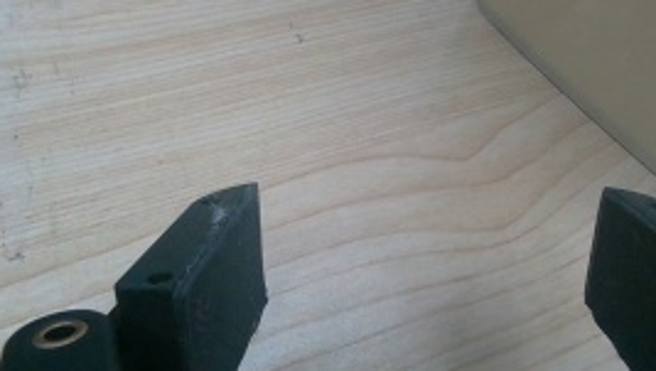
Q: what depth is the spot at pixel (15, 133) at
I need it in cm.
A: About 16.5cm from the camera.
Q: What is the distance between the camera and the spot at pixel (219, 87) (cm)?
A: Around 17.4cm.
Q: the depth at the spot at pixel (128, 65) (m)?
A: Approximately 0.182m.
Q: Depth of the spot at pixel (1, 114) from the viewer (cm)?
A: It's roughly 17.1cm from the lens.
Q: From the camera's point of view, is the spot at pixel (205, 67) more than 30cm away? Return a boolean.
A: False
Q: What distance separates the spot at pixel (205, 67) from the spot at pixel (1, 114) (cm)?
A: Roughly 6.1cm.
